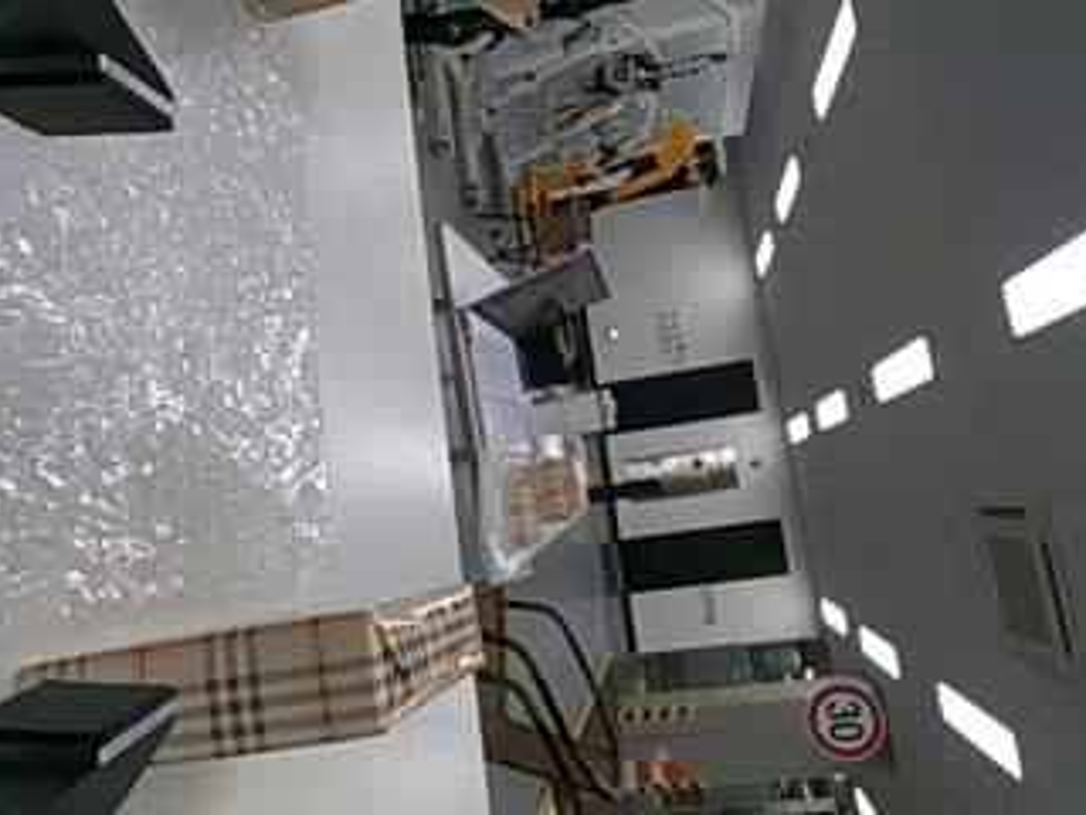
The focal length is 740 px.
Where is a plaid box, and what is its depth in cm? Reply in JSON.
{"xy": [300, 684], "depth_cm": 18.5}
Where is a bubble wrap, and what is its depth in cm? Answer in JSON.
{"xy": [123, 470], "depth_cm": 23.8}
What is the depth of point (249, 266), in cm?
33.6
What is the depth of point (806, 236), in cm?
740.6
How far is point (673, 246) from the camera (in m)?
10.661
